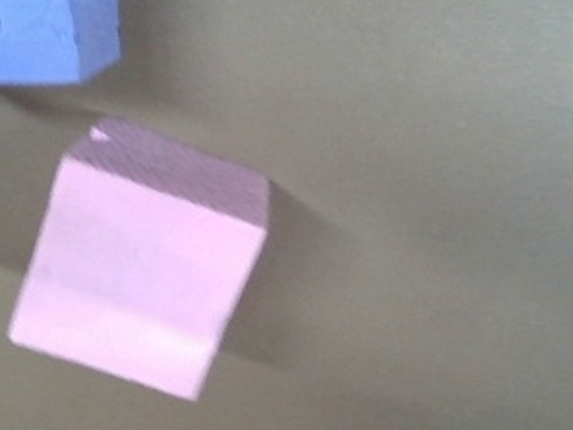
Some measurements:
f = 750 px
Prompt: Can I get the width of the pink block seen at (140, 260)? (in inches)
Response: Around 2.4 inches.

